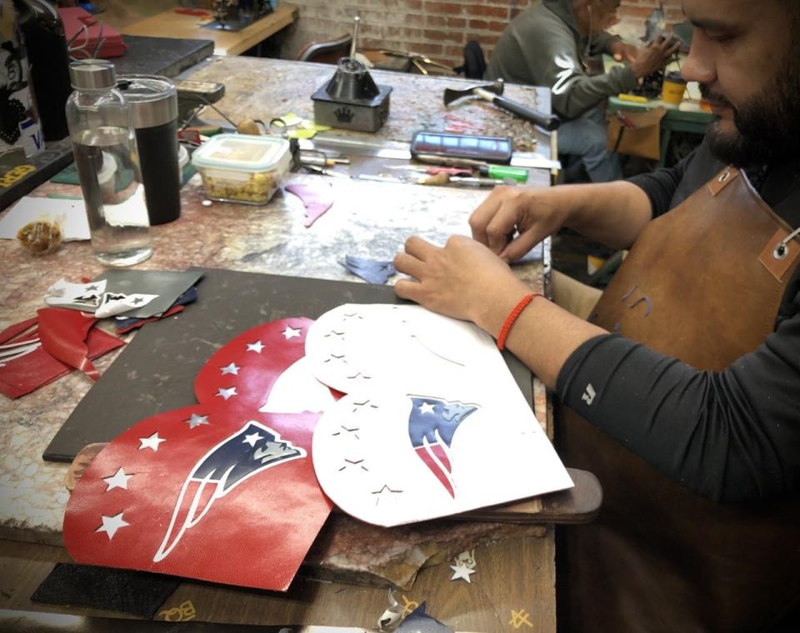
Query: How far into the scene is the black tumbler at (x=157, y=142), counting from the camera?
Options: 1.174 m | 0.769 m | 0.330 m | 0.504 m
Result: 1.174 m
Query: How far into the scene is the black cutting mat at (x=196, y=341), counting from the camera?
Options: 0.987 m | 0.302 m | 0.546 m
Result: 0.987 m
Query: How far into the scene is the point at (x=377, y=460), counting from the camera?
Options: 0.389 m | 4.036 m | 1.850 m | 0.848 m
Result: 0.848 m
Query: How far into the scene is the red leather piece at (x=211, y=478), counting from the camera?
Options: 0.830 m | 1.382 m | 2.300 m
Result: 0.830 m
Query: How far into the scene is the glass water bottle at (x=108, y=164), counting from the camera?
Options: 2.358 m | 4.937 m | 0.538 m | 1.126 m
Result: 1.126 m
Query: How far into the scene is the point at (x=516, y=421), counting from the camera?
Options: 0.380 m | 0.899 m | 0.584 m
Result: 0.899 m
